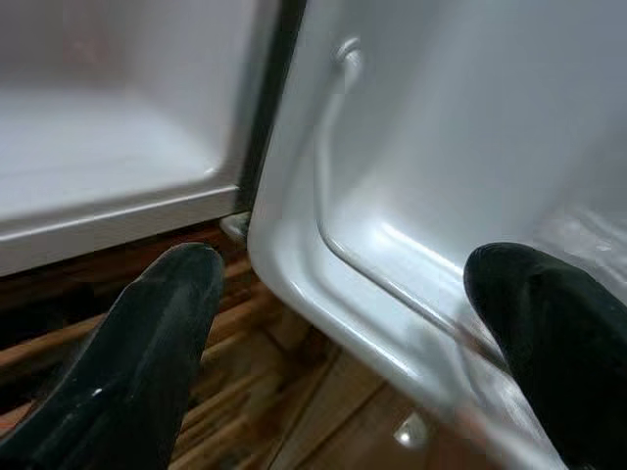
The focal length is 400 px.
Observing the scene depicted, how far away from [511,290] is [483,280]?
1.3 cm

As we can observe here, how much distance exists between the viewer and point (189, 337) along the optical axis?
0.075 metres

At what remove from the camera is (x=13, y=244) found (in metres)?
0.181

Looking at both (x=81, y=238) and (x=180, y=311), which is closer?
(x=180, y=311)

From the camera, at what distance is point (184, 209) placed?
237 millimetres

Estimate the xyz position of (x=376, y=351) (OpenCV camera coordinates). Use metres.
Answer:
(0.029, 0.055, 0.180)

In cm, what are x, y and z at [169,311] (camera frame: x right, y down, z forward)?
(-2.5, 1.4, 6.8)

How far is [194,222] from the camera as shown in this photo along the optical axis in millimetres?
249

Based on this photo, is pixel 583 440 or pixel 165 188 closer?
pixel 583 440

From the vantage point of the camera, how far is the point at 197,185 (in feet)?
0.775

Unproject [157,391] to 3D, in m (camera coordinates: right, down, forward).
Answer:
(-0.025, 0.026, 0.063)

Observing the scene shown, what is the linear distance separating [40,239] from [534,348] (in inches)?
8.25

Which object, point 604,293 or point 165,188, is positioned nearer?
point 604,293

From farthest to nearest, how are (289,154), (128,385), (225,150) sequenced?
(225,150)
(289,154)
(128,385)

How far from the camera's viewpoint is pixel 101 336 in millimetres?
61

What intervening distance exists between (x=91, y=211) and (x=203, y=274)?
148 millimetres

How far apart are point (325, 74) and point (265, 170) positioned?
0.053 metres

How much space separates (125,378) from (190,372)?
0.072ft

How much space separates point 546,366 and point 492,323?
2.1 centimetres

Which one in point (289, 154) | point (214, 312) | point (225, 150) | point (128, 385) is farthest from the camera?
point (225, 150)

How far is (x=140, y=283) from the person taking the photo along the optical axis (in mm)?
74

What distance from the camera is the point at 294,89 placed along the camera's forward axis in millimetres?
168

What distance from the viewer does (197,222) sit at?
255 mm
